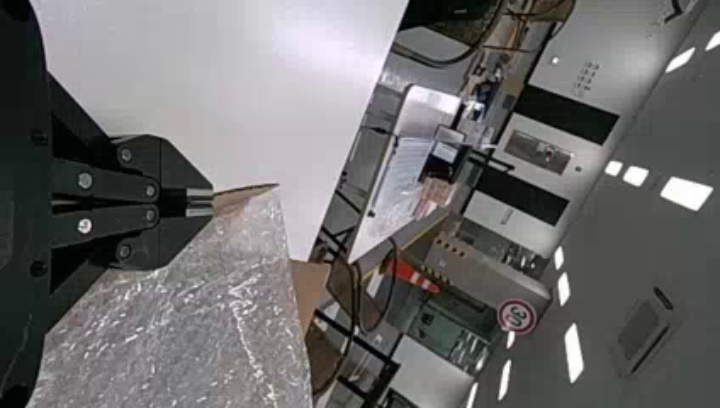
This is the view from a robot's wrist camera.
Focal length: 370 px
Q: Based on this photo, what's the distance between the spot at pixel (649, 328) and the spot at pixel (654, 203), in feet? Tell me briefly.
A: approx 7.3 feet
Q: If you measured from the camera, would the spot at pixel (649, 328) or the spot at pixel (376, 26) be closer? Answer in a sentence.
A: The spot at pixel (376, 26) is nearer the lens.
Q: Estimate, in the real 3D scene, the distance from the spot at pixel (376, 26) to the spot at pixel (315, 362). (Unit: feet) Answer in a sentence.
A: I get 5.1 feet.
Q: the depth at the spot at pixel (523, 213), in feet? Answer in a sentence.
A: The spot at pixel (523, 213) sits about 31.8 feet away.
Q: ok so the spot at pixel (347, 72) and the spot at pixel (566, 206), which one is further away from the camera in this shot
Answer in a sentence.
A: That would be the spot at pixel (566, 206).
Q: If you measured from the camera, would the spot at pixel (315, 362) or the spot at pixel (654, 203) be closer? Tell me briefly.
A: The spot at pixel (315, 362), by the look of it.
